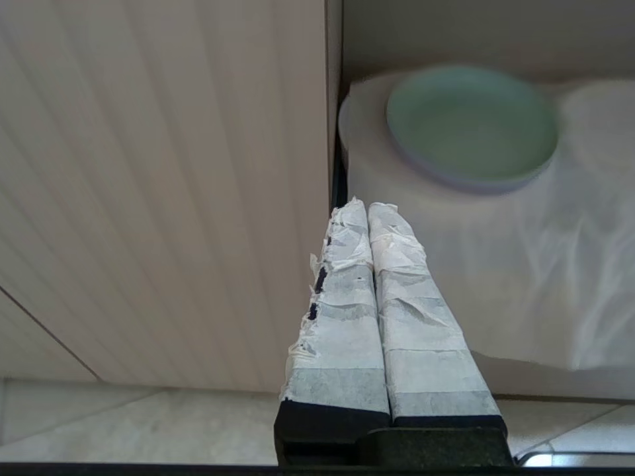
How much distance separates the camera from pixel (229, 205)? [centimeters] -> 37.6 centimeters
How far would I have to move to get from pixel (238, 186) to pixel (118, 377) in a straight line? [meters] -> 0.517 meters
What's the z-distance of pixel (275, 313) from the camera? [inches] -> 20.4 inches
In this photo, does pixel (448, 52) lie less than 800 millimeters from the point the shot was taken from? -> yep
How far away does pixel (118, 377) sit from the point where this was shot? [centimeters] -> 71.2 centimeters
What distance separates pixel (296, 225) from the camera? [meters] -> 0.392 meters
